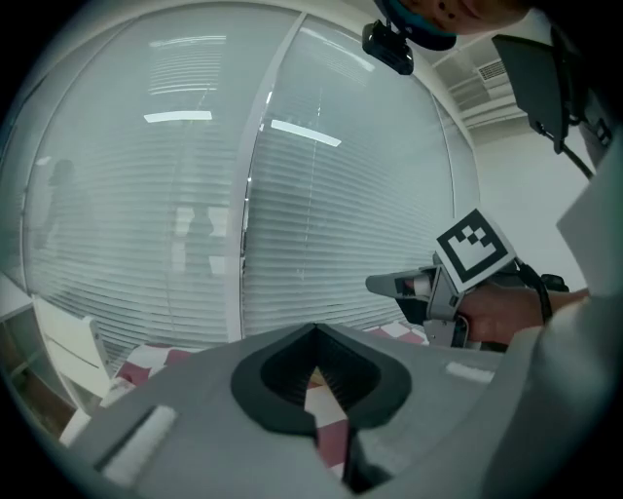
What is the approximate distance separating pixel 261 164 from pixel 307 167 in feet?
0.370

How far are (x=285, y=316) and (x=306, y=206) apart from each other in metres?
0.282

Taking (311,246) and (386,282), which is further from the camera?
(311,246)

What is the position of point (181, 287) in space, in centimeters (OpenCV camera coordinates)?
(-28.9, 8.1, 25.3)

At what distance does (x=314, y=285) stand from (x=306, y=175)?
0.280m

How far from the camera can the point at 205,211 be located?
0.864ft

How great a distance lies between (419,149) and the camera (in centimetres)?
51.4

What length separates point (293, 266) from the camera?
351 mm

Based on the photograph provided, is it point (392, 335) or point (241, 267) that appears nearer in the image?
point (241, 267)

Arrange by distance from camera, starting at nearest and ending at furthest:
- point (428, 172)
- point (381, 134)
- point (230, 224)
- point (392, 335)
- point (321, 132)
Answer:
point (230, 224) → point (321, 132) → point (392, 335) → point (381, 134) → point (428, 172)

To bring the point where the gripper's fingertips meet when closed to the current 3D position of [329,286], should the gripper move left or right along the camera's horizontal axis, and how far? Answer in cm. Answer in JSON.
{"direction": "right", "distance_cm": 3.6}

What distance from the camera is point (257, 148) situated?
291 mm

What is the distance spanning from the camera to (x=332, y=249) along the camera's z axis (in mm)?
386

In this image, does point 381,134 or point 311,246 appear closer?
point 311,246

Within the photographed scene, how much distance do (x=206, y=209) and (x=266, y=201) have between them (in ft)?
0.428

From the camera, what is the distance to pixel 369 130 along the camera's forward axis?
404 millimetres

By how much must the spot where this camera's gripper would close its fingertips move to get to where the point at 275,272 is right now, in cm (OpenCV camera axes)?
(-9.6, -0.1, 22.7)

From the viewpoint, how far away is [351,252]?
0.410 metres

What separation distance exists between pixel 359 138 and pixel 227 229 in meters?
0.466

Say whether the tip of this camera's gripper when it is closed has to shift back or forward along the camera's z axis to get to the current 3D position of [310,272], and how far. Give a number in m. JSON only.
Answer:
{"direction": "forward", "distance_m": 0.259}

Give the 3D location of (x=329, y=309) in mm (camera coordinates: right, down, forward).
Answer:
(46, 168, 399)

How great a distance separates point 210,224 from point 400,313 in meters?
0.705

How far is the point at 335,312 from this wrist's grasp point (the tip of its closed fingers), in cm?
32.7

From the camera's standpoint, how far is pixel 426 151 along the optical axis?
0.540m

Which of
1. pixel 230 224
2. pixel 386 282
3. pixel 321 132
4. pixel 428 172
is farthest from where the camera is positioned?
pixel 428 172

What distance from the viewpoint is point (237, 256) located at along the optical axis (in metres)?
0.280

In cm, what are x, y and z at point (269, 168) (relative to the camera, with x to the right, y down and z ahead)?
(-10.3, -19.2, 30.8)
